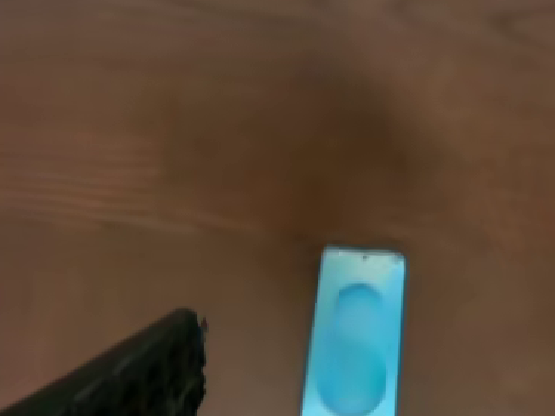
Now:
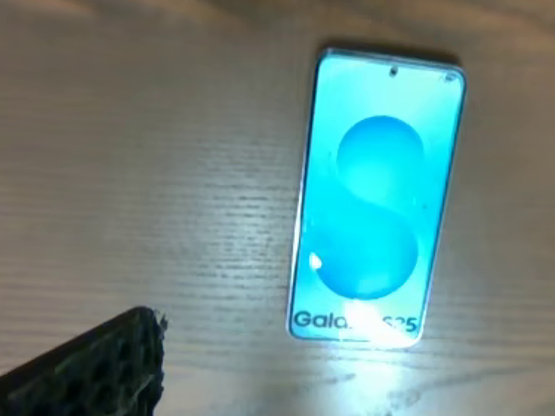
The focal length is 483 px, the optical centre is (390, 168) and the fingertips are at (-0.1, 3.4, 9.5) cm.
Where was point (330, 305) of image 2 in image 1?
out of view
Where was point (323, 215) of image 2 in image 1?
[323, 352]
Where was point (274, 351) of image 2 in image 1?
out of view
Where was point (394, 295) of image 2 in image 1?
[372, 415]
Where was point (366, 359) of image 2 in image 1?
out of view
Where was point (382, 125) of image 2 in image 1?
[359, 289]
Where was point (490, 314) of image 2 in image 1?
out of view
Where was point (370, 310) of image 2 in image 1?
out of view
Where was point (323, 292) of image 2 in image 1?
[322, 413]
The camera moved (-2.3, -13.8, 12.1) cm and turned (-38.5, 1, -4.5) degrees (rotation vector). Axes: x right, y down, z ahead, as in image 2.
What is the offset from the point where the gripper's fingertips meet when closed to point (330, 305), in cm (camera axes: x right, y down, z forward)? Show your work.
Same point in image 1: out of view, so can't triangulate
Depth: about 24.2 cm
Right of the camera = (x - centre x) * depth / focal length = (330 - 390) * 24.2 / 483 = -3.0 cm
Down from the camera = (y - centre y) * depth / focal length = (305 - 168) * 24.2 / 483 = 6.9 cm
From the fingertips = (right, down, depth) - fingertips = (-3.0, 6.9, 24.2) - (-0.1, 3.4, 9.5) = (-2.9, 3.5, 14.7) cm
Between the fingers? no
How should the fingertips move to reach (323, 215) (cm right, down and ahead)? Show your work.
Same point in image 1: (323, 352)
Lens distortion: small
Corrected for the turn = (323, 352) rotated by (38.5, -1, 4.5) degrees = (314, 8)
Disparity in y = 8 - 215 = -207 px
Pixels from centre = 8 - 168 = -160 px
Depth = (focal length * move down - pixels from centre * move ahead) / disparity = (483 * (-13.8) - (-160) * 12.1) / (-207) = (-6665.4 - (-1936)) / (-207) = -4729.4 / (-207) = 22.8 cm
Right of the camera = (x - centre x) * depth / focal length = (323 - 390) * 22.8 / 483 = -3.2 cm
Down from the camera = (y - centre y) * depth / focal length = (215 - 168) * 22.8 / 483 = 2.2 cm
From the fingertips = (right, down, depth) - fingertips = (-3.2, 2.2, 22.8) - (-0.1, 3.4, 9.5) = (-3.1, -1.2, 13.3) cm
Between the fingers? no
